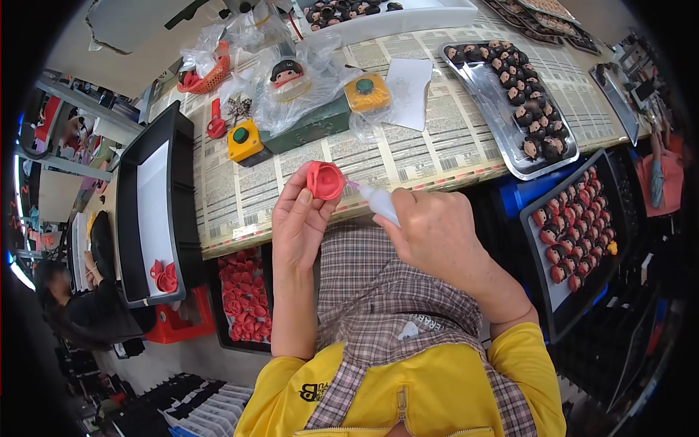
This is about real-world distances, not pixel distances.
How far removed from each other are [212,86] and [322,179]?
476 millimetres

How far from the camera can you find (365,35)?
43.4 cm

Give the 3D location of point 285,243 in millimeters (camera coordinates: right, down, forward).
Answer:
(-86, 31, 267)

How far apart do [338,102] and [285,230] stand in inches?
8.74

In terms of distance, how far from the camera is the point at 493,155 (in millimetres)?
355

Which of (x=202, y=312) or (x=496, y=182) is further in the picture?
(x=202, y=312)

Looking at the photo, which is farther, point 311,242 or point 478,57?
point 478,57

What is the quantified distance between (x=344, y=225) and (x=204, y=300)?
1.13 meters

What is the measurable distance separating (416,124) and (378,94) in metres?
0.10

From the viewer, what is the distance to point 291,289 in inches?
11.87

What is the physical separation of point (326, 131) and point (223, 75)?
38.2 cm

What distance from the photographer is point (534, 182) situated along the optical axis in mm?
441

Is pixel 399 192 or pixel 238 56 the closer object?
pixel 399 192

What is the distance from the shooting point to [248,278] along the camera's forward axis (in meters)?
0.81

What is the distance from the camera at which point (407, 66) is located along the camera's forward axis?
39.2cm

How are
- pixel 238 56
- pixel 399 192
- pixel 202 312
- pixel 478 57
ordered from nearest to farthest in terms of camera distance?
pixel 399 192
pixel 478 57
pixel 238 56
pixel 202 312

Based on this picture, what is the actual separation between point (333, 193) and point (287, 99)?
0.17 meters

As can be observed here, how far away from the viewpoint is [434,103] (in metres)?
0.38

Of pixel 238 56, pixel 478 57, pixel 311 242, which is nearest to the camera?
pixel 311 242

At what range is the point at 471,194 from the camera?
1.947 ft

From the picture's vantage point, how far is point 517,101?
1.130 feet

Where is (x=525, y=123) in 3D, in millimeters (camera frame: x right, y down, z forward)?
(353, -197, 339)

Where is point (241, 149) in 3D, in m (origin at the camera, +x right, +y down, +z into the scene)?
(-0.200, -0.121, 0.345)
